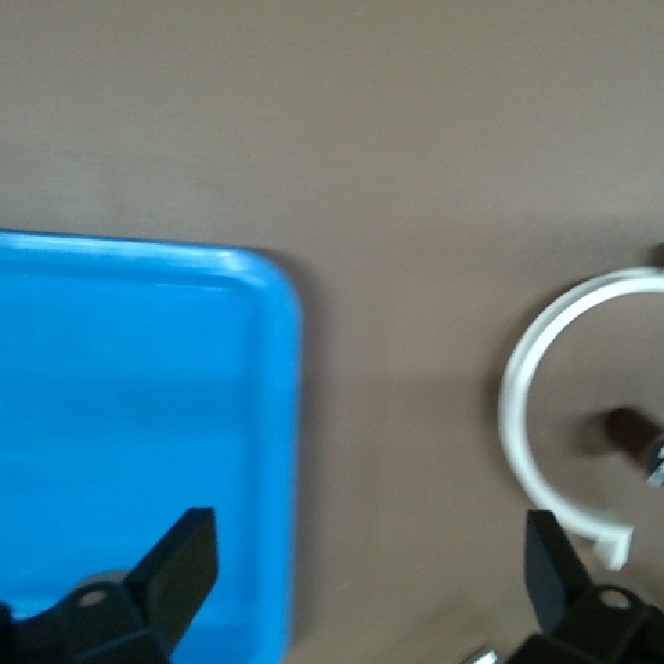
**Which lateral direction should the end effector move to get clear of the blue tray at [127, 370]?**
right

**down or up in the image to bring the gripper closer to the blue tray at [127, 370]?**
up

